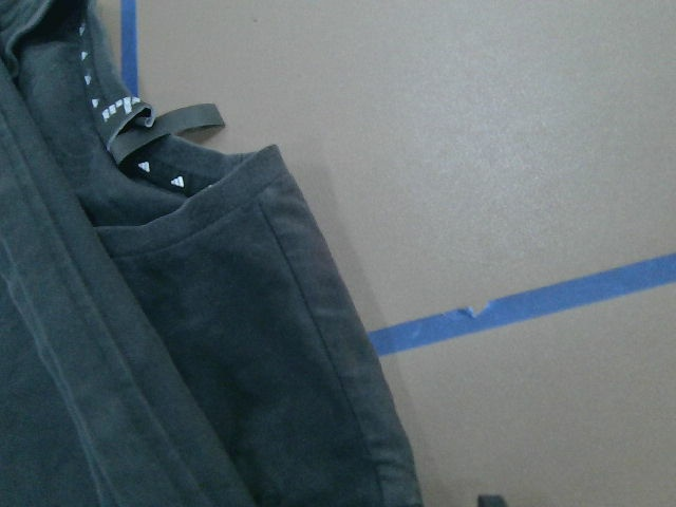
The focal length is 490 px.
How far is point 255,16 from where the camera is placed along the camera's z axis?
263 mm

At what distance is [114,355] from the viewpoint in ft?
0.60

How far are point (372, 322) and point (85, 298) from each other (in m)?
0.12

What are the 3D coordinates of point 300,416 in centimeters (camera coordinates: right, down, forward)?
(-1.3, 5.5, 16.2)

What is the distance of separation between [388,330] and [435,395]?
28 mm

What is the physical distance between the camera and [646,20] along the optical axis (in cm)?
21.0

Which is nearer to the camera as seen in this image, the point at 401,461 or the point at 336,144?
the point at 401,461

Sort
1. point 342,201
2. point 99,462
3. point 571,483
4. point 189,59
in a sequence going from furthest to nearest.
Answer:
point 189,59 → point 342,201 → point 99,462 → point 571,483

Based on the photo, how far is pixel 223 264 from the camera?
18.8 centimetres

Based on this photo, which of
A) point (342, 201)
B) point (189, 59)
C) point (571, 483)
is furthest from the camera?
point (189, 59)

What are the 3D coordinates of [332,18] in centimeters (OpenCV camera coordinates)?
(-0.4, -12.0, 25.0)

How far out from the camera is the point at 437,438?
161 millimetres

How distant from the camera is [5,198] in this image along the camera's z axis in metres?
0.23

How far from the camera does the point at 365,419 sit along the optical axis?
0.16 metres

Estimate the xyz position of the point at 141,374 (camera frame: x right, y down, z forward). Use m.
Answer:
(-0.073, 0.045, 0.179)

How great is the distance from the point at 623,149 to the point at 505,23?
83 mm

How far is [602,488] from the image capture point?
0.15 m

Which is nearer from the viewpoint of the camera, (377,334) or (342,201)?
(377,334)

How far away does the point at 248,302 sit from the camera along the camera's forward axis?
0.18 m

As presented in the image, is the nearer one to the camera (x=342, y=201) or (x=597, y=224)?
(x=597, y=224)

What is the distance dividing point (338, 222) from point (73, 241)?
0.12 m

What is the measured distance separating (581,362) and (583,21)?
0.501 ft

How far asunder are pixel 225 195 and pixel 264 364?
0.230 ft
